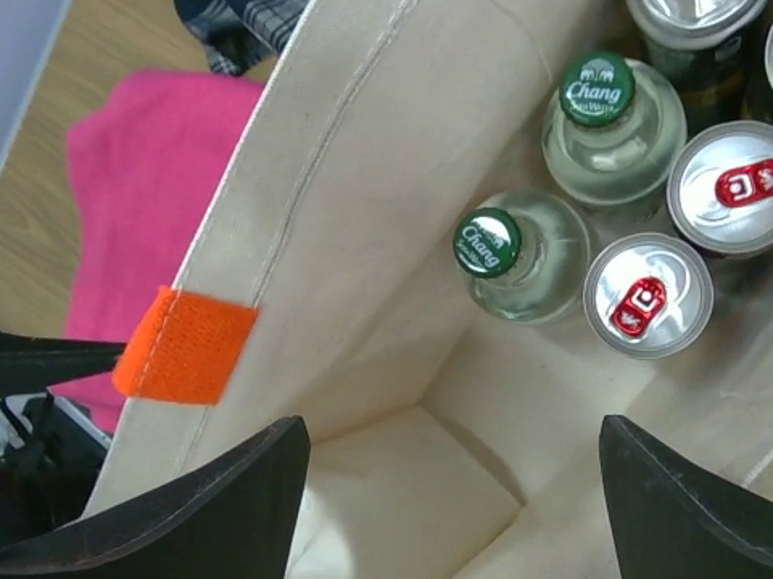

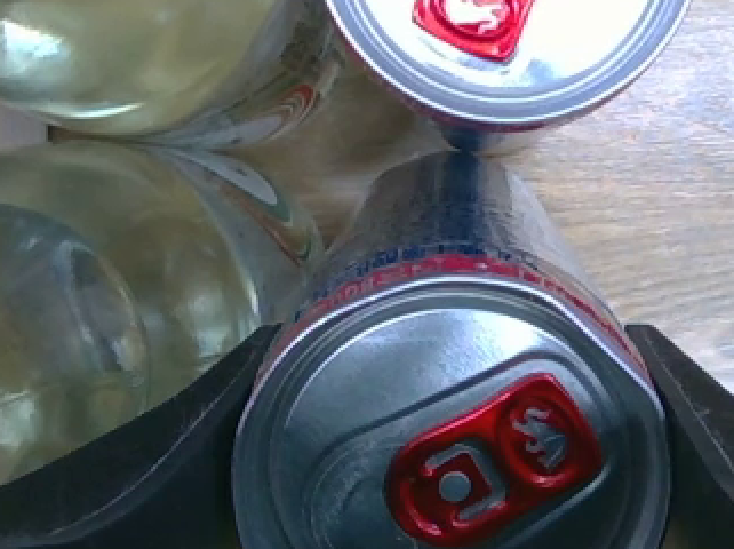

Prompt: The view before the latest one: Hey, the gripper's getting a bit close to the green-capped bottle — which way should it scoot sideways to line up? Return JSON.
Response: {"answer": "right"}

